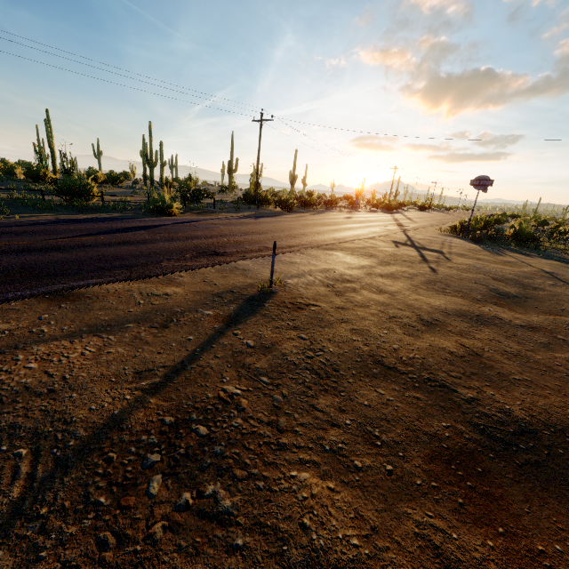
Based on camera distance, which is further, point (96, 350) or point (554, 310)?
point (554, 310)

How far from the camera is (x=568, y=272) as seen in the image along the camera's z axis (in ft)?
43.4

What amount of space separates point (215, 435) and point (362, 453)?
1.45 meters

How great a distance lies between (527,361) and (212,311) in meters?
5.80

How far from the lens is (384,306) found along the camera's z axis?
21.4 feet

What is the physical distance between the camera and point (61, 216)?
12625 millimetres

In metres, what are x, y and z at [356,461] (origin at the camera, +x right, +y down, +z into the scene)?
(0.68, 1.69, 2.72)

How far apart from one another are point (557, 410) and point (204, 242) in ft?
31.9

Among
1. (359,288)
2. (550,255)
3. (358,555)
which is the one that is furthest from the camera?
(550,255)

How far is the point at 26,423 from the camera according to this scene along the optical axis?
8.57ft

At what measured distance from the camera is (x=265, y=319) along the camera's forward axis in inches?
205

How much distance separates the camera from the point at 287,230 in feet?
49.9

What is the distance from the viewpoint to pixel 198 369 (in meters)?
3.67

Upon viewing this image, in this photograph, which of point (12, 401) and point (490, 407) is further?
point (490, 407)

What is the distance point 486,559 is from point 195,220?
15.9 m

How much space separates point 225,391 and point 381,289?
5.56 meters

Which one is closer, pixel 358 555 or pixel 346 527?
pixel 358 555

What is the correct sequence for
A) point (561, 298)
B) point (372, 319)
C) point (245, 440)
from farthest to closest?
1. point (561, 298)
2. point (372, 319)
3. point (245, 440)

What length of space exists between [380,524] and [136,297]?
5001 millimetres

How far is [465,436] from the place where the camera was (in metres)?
3.23

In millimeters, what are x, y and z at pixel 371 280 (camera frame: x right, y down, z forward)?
(2516, -116, 8258)

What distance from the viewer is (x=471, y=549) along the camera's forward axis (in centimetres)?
217

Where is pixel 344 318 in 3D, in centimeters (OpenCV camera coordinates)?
(119, 68, 565)
